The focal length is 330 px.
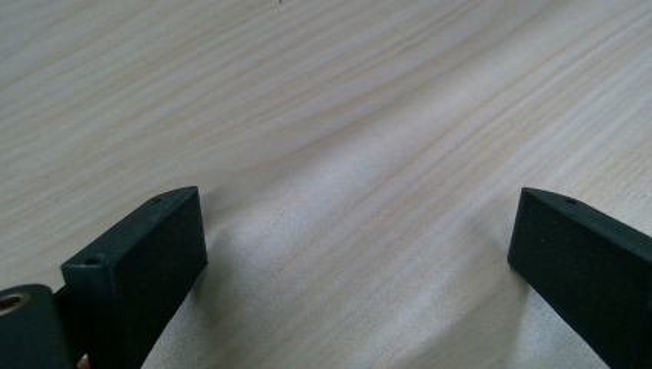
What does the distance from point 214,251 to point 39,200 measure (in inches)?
2.92

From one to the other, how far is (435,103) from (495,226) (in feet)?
0.202

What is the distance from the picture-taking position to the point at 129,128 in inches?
5.77

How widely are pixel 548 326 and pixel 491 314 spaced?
0.062 ft

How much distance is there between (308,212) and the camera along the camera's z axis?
0.429ft

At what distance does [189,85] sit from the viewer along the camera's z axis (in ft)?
0.520

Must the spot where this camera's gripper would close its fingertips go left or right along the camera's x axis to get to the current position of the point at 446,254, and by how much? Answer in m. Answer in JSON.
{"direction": "right", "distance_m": 0.036}

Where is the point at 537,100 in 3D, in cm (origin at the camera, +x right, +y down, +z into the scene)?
(10.1, -4.0, 15.9)

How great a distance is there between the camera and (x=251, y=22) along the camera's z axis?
17.9 cm

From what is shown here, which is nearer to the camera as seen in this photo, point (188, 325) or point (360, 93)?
point (188, 325)

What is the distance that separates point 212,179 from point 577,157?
0.508 feet

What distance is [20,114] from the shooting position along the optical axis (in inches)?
5.85

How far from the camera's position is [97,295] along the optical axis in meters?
0.060

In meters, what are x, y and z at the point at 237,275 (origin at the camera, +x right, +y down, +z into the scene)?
(-0.032, 0.033, 0.121)

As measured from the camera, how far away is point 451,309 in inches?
4.64

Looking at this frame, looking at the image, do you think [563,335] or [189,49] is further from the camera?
[189,49]

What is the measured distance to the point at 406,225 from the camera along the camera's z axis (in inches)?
5.13

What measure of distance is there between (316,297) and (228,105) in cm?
9.4

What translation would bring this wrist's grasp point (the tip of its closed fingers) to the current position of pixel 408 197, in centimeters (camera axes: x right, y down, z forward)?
(2.3, -0.2, 2.1)

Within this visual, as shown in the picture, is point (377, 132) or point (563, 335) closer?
point (563, 335)

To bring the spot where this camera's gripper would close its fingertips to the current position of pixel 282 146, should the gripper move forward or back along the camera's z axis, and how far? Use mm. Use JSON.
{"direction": "forward", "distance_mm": 30}

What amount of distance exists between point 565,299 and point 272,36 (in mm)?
166

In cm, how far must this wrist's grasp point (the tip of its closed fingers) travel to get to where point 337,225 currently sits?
1.8

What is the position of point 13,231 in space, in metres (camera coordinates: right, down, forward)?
(-0.118, 0.018, 0.125)

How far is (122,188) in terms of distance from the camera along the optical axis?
0.134m
